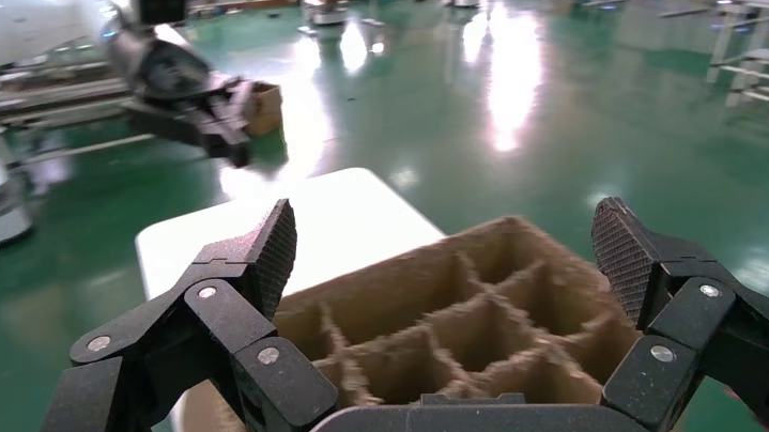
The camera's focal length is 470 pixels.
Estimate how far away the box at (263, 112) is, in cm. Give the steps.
True size ≈ 36.1 cm
Edge pixels: (263, 82), (263, 134)
Apparent size = 134 - 82 = 52 px
Depth = focal length * true size / apparent size = 470 * 36.1 / 52 = 326.3 cm
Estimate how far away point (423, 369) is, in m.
0.483
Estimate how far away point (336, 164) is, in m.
3.002
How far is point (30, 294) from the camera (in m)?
1.996
